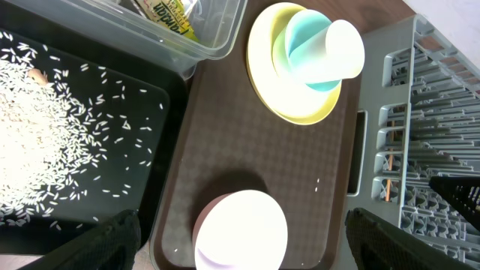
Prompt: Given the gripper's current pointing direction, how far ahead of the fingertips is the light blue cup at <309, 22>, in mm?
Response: 322 mm.

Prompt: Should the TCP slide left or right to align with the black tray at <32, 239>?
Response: Left.

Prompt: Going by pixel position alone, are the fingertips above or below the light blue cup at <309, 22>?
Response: Below.

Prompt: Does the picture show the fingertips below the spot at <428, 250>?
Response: No.

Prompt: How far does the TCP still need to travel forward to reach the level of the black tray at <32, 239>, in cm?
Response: 8.1 cm.

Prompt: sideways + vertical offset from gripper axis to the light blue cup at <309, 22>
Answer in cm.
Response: Right by 9.9 cm; up by 6.5 cm.

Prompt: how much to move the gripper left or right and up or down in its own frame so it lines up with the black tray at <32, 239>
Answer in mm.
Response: Left by 186 mm; down by 106 mm.

